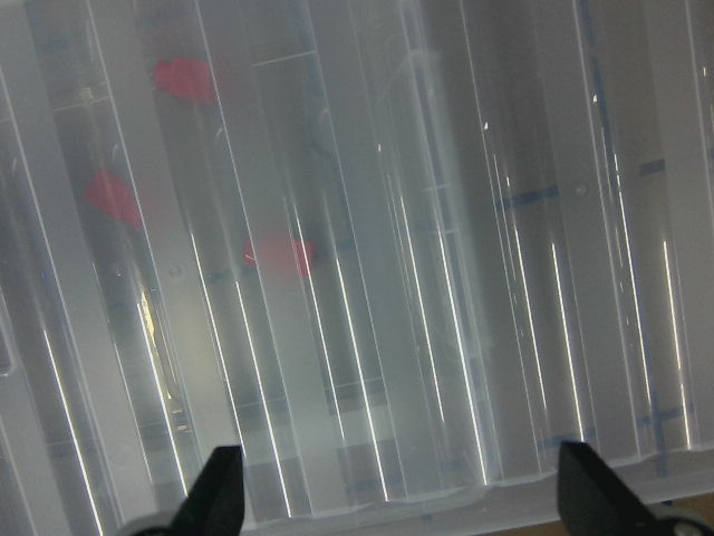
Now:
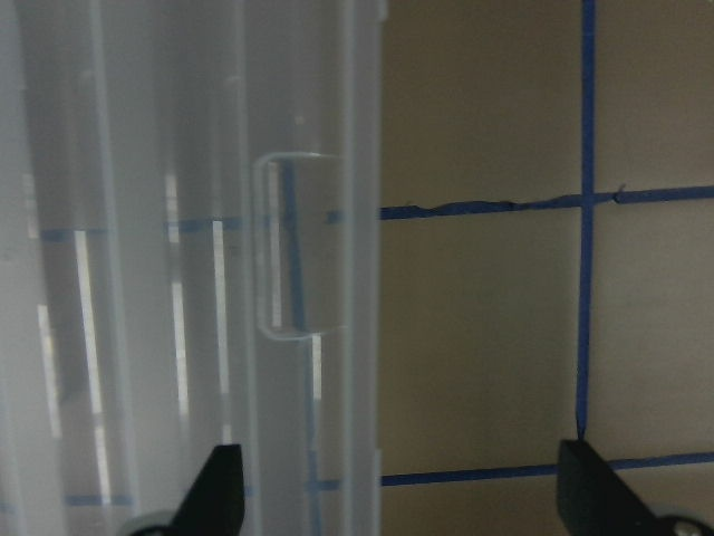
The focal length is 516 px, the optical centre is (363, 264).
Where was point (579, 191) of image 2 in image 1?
out of view
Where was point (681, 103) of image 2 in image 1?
out of view
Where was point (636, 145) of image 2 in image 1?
out of view
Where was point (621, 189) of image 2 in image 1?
out of view
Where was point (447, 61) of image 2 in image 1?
out of view
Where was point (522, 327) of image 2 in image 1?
out of view
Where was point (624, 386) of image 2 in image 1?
out of view
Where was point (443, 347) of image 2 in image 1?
out of view
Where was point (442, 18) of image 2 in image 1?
out of view
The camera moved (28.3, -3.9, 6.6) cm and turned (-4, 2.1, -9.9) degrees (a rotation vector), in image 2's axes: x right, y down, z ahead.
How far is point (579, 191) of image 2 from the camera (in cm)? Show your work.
Same point in image 1: out of view, so can't triangulate
Depth ≈ 41.3 cm
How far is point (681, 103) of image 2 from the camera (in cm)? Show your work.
Same point in image 1: out of view, so can't triangulate
Depth ≈ 40.0 cm
